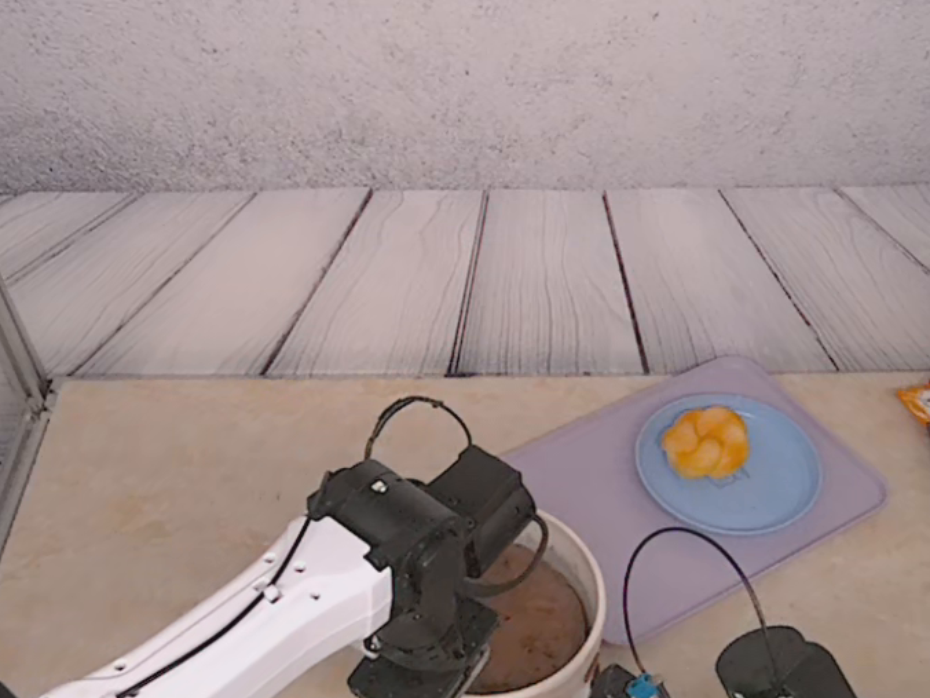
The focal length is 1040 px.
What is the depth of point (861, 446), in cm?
116.7
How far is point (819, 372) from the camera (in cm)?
126.2
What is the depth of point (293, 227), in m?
1.116
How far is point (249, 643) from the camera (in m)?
0.503
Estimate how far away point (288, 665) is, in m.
0.525
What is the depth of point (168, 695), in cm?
47.8
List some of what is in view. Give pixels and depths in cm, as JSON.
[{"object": "golden knotted bread roll", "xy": [706, 443], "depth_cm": 112.3}, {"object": "blue round plate", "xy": [777, 485], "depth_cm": 112.6}, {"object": "lilac plastic tray", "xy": [842, 489], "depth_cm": 111.9}]
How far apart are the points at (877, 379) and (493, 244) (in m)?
0.499
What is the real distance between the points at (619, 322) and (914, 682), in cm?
49.7
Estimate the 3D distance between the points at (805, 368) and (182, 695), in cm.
98.0
